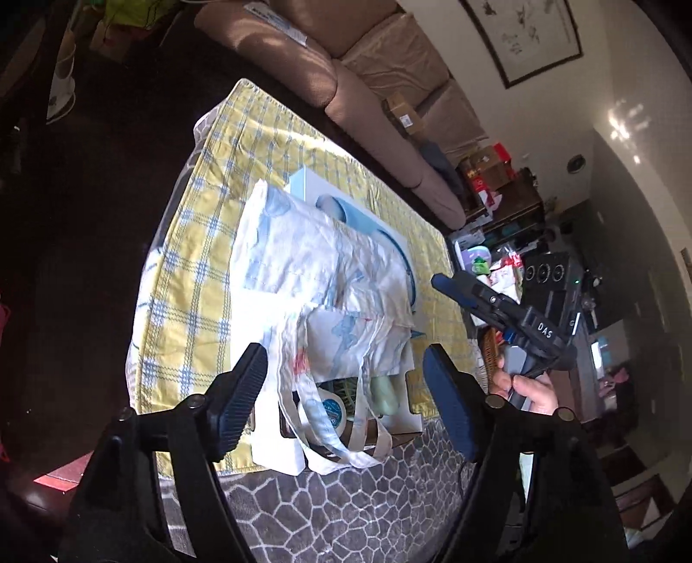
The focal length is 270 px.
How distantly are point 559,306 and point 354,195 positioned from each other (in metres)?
0.39

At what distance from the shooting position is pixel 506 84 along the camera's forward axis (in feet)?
4.56

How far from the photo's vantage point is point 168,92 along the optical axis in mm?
607

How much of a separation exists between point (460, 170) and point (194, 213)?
2.05 metres

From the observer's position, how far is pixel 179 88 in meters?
0.63

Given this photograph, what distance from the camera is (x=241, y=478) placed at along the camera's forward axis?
6.35 inches

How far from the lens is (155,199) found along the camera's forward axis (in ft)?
1.74

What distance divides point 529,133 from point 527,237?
1.41 metres

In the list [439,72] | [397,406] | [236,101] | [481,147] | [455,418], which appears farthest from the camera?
[481,147]

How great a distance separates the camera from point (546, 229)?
2.75 meters

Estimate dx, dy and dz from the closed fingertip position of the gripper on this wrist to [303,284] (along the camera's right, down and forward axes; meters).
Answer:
(-0.027, -0.031, 0.050)

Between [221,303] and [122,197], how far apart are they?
1.795 ft

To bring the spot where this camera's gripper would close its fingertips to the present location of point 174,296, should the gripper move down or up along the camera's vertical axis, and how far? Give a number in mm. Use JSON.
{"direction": "up", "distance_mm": 21}

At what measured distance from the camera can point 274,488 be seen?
0.18 m

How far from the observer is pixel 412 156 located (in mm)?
1179

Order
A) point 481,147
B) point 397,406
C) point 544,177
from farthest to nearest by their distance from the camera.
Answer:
point 544,177 > point 481,147 > point 397,406

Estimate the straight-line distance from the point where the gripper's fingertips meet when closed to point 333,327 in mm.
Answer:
68

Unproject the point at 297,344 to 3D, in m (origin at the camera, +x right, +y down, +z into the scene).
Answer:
(-0.031, 0.044, 0.174)

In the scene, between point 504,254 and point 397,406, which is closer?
point 397,406

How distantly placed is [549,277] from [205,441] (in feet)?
1.06

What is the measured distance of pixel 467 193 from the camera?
173.7 cm

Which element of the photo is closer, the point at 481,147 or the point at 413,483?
the point at 413,483

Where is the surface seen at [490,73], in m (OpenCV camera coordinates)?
(1.097, -1.539, 1.330)

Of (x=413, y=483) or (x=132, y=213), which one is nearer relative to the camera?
(x=413, y=483)

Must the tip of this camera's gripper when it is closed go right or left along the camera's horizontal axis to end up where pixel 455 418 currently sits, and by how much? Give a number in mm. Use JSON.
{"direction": "right", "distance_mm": 39}

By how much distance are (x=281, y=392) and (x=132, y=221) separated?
59.1 centimetres

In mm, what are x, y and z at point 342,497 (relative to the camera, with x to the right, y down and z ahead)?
(-1, 238, 220)
